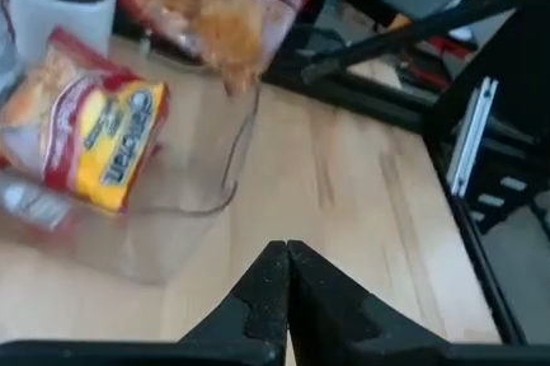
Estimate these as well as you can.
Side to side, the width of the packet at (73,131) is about 0.10 metres.
